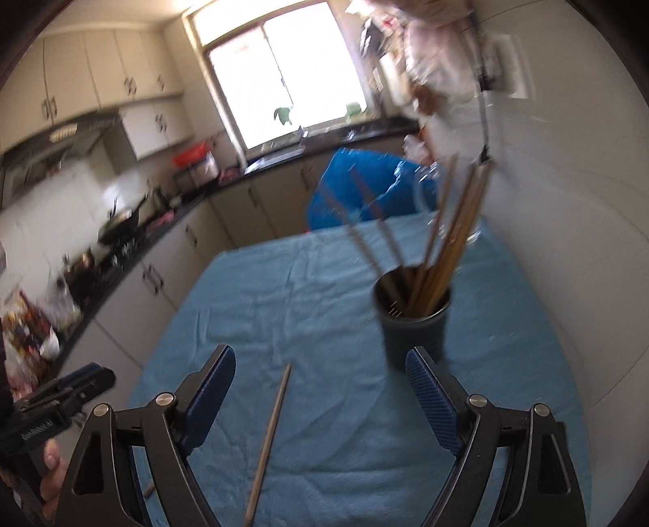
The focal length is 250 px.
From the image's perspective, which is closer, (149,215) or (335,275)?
(335,275)

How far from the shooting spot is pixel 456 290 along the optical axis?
1.090 ft

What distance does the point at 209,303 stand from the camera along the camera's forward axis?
1.665ft

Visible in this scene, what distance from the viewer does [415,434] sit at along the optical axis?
0.205m

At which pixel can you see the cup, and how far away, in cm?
(413, 324), 20.7 cm

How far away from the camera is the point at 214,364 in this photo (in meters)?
0.094

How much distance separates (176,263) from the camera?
1.228 m

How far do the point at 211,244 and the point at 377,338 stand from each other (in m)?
1.517

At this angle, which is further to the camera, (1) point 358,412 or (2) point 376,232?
(2) point 376,232

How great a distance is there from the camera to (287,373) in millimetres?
317

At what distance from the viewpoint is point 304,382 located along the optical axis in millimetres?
299

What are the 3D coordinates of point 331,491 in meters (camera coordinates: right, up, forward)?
(0.011, -0.210, 0.181)

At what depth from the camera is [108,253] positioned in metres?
1.185

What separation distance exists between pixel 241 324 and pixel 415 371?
1.219ft

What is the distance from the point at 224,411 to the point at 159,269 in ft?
3.619

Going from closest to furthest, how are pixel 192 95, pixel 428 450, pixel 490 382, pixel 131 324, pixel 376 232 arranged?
pixel 428 450, pixel 490 382, pixel 376 232, pixel 131 324, pixel 192 95

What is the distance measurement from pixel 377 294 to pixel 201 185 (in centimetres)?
164.2

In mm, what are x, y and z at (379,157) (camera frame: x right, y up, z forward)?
(190, 394, 714)
